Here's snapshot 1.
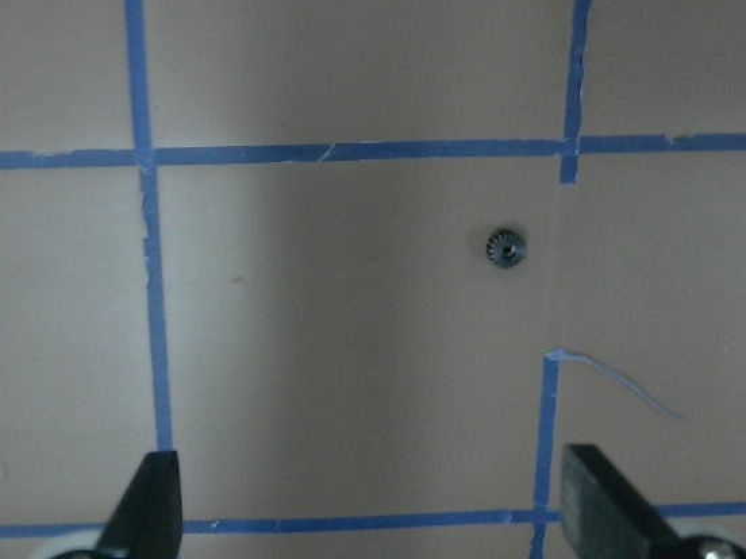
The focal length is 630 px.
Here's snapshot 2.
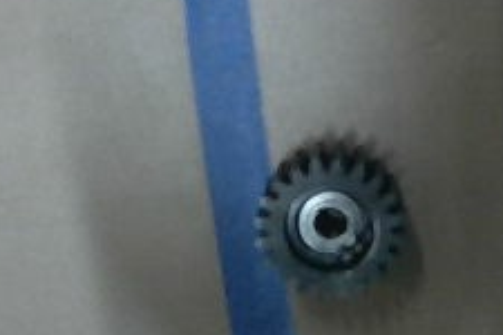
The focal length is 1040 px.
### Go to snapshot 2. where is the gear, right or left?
right

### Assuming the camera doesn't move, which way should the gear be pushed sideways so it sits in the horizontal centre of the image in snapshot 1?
left

